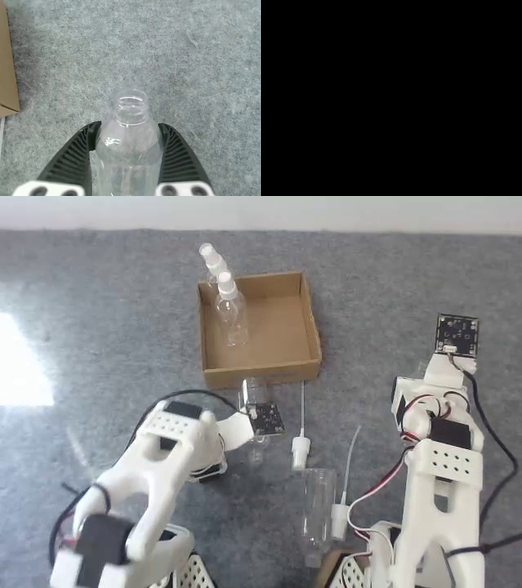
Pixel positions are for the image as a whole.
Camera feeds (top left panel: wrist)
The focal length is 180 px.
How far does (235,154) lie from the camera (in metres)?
0.209

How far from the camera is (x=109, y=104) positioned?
0.221 meters

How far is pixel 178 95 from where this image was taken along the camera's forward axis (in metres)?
0.230

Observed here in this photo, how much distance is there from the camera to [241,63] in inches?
9.95

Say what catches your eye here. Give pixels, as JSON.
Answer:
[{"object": "open bottle", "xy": [130, 153]}]

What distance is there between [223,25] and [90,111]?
0.755 feet

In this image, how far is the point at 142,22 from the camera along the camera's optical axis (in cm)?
26.7

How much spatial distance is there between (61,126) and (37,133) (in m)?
0.027

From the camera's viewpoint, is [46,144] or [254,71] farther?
[254,71]

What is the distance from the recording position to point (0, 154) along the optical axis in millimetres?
195

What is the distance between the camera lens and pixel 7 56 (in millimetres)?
217

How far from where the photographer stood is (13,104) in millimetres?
201

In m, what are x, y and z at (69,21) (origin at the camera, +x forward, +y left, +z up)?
(0.261, 0.092, 0.109)

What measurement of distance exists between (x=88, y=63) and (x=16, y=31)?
0.112 metres

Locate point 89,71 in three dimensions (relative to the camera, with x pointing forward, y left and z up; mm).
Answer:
(235, 58, 35)

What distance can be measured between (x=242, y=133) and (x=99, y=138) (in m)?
0.176
